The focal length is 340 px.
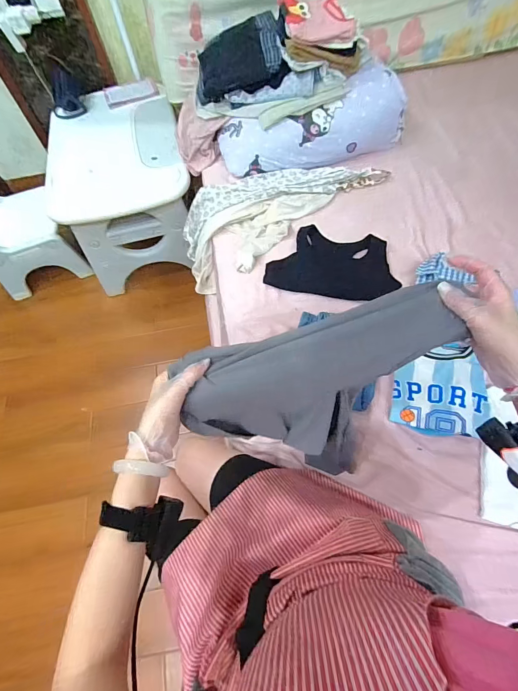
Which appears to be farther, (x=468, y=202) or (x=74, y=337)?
(x=74, y=337)

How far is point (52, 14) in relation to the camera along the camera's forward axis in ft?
4.115

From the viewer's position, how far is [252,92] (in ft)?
3.260

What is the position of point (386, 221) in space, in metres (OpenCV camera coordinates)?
(0.357, -0.348, 0.964)

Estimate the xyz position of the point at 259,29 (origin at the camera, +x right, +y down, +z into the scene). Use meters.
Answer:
(0.002, -0.889, 0.966)

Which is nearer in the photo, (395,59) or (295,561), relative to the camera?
(295,561)

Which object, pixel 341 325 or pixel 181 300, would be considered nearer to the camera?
pixel 341 325

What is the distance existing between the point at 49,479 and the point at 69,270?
87.6cm

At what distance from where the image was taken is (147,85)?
1.393 metres

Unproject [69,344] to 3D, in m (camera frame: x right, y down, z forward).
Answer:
(-0.814, -0.003, 1.475)

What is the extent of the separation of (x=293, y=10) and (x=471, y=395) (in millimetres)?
1053

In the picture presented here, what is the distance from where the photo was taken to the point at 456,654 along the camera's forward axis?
253mm

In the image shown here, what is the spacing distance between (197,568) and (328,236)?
816 millimetres

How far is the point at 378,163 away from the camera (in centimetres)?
105.2

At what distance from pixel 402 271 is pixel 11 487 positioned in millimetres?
1456

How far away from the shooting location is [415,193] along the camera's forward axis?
3.344ft

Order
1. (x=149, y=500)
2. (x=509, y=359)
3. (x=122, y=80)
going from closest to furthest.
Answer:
(x=509, y=359)
(x=149, y=500)
(x=122, y=80)

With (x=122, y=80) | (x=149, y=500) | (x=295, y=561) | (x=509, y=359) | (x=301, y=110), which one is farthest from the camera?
(x=122, y=80)

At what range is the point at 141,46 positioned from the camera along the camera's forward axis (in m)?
1.398

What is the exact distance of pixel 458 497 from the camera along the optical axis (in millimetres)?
634

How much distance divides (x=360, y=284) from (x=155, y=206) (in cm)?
77.5

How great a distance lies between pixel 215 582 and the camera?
54.5 centimetres

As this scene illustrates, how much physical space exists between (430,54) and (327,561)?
5.455 ft
